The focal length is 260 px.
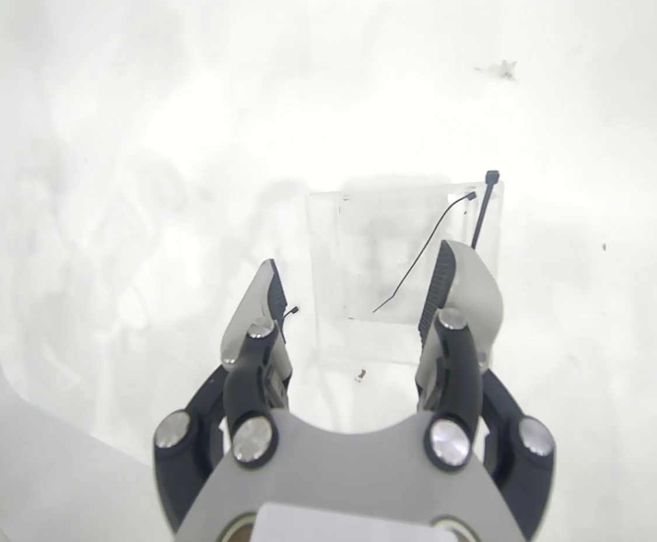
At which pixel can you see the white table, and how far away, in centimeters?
(105, 143), 23.2 centimeters

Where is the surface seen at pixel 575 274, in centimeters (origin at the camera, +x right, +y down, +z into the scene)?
(13.9, 0.2, 13.2)

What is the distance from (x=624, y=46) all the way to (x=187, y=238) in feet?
0.96

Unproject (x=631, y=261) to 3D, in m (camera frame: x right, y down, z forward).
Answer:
(0.161, -0.005, 0.122)

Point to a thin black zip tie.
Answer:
[416, 259]

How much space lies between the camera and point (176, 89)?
0.20 m

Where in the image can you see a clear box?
(331, 242)

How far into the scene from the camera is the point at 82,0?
0.21 m

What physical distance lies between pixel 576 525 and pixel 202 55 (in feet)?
1.34

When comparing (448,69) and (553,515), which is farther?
(553,515)

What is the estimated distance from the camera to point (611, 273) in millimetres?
126

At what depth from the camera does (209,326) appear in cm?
24.0

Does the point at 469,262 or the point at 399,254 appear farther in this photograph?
the point at 399,254

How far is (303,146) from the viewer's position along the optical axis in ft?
0.56

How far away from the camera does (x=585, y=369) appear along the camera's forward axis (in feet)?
0.47

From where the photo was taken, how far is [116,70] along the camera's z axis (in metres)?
0.21

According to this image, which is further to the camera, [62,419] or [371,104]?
[62,419]

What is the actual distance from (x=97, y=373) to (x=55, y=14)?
329 millimetres

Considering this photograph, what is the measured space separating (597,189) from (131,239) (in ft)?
1.11

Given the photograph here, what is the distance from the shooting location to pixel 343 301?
0.618 ft
